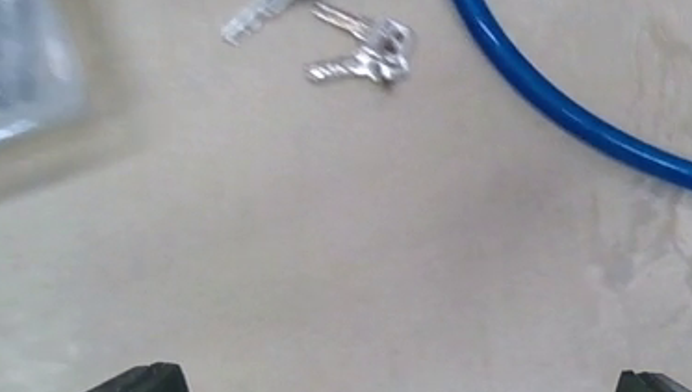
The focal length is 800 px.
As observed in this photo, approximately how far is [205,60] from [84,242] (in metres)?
0.085

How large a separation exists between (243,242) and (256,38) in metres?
0.083

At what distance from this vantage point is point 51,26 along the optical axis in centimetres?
28.9

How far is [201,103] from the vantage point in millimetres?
327

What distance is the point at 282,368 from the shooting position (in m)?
0.316

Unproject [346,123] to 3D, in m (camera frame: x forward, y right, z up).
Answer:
(0.333, 0.001, 0.029)

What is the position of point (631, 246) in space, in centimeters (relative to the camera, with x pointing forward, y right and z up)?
(34.1, 12.7, -2.2)

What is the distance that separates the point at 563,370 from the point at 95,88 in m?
0.220

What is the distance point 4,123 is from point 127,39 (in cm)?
6.5

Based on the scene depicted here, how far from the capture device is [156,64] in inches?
12.87

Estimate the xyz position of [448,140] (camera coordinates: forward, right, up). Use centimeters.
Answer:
(33.7, 4.4, 2.3)

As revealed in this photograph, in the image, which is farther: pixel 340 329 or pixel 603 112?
pixel 603 112

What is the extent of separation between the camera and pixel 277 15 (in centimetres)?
33.6

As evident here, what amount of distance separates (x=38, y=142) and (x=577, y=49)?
0.225 metres

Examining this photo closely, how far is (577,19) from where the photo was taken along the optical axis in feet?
1.155

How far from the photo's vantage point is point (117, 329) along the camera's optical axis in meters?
0.311

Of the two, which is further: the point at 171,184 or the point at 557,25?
the point at 557,25

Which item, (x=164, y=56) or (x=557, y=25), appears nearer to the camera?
(x=164, y=56)

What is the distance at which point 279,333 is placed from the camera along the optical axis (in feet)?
1.042

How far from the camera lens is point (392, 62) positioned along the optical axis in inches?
13.34

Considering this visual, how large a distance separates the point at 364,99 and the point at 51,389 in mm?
164
